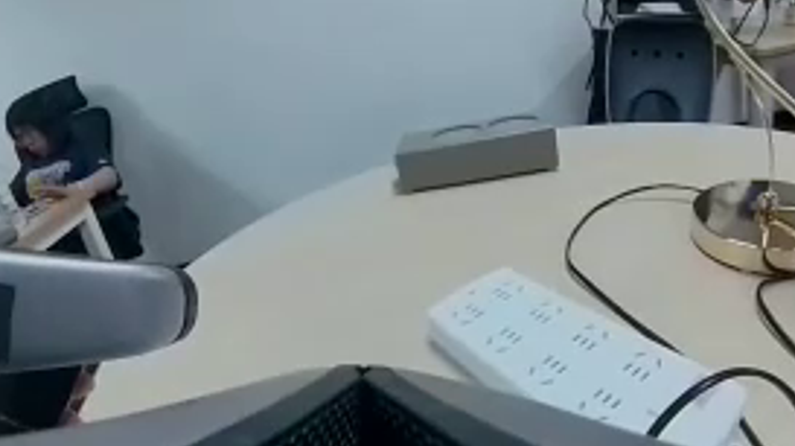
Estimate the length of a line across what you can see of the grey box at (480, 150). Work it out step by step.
Physical size: about 22.8 cm
Edge pixels: (396, 164), (554, 139)
Apparent size = sqrt((554 - 396)^2 + (164 - 139)^2) = 160 px
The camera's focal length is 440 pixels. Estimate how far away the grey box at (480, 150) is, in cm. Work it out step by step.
Depth = focal length * physical size / apparent size = 440 * 22.8 / 160 = 62.7 cm
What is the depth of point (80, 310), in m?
0.10
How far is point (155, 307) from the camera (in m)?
0.11
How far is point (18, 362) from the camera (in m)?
0.09
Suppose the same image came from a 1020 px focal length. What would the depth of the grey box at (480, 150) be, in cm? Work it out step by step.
Depth = focal length * physical size / apparent size = 1020 * 22.8 / 160 = 145.3 cm
